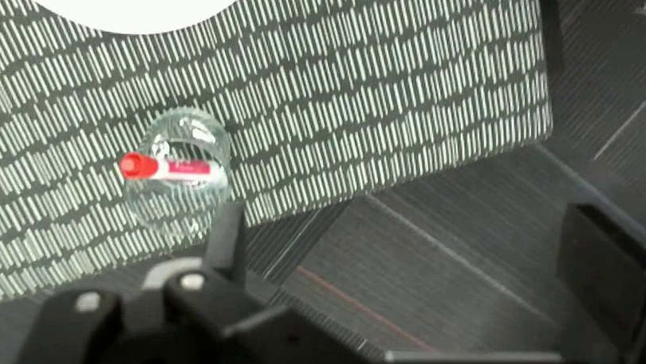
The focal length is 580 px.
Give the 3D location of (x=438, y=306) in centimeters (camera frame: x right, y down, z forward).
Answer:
(25.1, 27.1, 131.3)

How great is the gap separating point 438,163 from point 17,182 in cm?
38.5

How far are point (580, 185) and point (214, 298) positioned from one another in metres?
1.294

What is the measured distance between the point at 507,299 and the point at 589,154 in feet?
1.189

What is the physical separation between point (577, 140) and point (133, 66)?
1.009 metres

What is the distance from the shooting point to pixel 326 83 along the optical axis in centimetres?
51.3

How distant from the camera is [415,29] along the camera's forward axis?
0.506m

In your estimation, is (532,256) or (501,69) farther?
(532,256)

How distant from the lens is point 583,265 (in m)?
0.152

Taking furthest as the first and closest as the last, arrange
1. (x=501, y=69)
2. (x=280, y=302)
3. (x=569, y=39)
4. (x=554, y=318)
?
(x=554, y=318), (x=280, y=302), (x=569, y=39), (x=501, y=69)

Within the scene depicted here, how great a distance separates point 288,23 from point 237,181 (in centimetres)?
15.1

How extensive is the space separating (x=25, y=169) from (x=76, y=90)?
3.48 inches

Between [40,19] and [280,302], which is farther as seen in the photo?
[280,302]

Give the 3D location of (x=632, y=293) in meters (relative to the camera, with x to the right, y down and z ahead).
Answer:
(0.067, 0.024, 0.132)

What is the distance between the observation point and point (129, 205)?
53.1cm

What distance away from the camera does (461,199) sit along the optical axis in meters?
1.224

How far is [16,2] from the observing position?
449 mm

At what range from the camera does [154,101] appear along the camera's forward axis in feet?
1.635

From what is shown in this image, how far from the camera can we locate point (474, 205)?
1237mm

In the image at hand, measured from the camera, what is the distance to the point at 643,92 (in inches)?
47.81

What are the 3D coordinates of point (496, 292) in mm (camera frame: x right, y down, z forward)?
(381, 243, 1329)

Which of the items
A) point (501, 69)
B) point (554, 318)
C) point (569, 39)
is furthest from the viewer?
point (554, 318)

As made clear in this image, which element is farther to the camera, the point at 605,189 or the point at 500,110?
the point at 605,189
